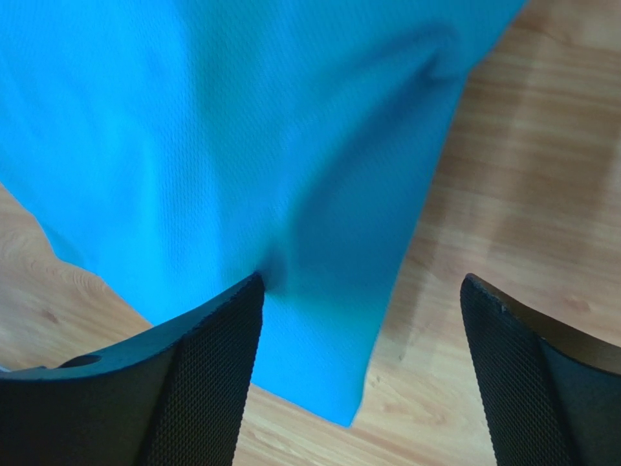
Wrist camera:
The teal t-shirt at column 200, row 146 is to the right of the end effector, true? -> No
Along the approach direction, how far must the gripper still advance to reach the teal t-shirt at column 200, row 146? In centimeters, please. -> 2.8 cm
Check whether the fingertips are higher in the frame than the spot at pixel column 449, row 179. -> No
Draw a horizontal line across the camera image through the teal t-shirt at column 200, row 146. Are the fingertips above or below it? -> Below
